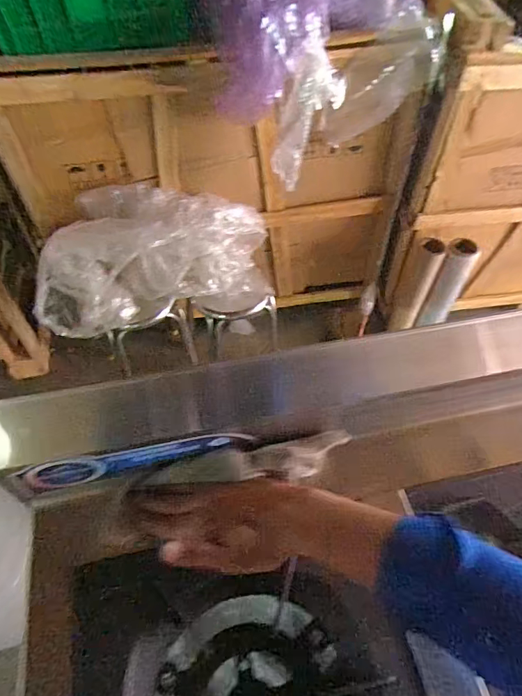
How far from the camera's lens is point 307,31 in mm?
1079

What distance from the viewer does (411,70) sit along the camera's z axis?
3.956 ft

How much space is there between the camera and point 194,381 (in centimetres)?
67.7

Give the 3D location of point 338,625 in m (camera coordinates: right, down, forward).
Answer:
(0.075, 0.268, 0.419)

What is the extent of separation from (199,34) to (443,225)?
98.0 cm

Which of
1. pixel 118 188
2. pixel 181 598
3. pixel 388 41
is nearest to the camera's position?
pixel 181 598

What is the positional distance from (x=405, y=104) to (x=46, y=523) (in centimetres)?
140.2

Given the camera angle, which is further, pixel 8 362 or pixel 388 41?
pixel 8 362

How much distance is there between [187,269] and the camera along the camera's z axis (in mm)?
1391

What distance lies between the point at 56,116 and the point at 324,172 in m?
0.82

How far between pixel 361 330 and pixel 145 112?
3.686 feet

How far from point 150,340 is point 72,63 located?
1.02 m

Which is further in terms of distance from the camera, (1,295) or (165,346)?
(165,346)

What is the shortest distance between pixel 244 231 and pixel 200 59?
459mm

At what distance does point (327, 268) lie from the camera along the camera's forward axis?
1.86 metres

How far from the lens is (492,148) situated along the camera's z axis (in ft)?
4.37

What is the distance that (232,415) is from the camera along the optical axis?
0.73m

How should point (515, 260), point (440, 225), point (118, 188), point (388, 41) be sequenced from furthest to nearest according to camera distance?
point (515, 260) → point (440, 225) → point (118, 188) → point (388, 41)

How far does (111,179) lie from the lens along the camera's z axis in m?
1.34

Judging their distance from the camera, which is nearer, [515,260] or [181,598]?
[181,598]

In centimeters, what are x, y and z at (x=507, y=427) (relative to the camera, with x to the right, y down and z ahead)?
(41.7, 13.5, 73.8)

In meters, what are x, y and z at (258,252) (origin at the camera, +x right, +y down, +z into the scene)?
(-0.010, -0.360, 1.633)

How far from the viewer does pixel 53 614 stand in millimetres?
398
